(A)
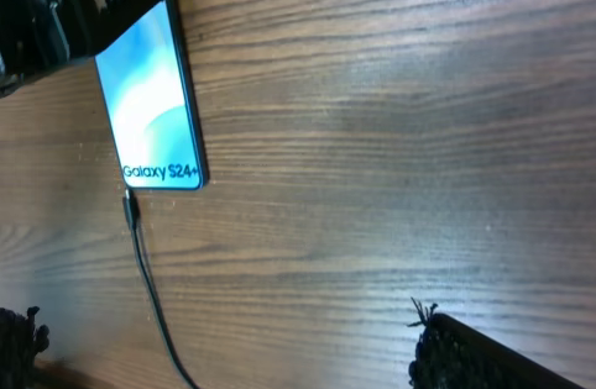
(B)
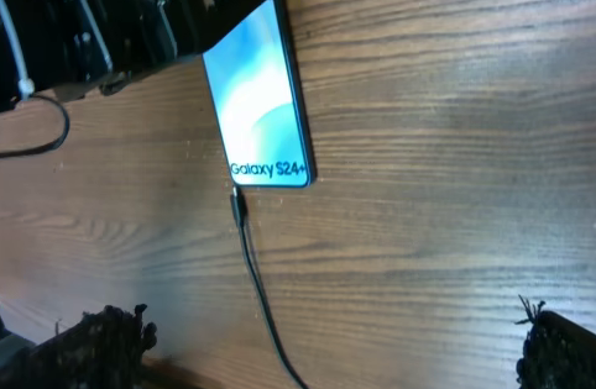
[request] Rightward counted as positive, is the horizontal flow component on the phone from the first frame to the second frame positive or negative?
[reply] positive
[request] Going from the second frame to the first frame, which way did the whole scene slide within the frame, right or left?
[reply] left
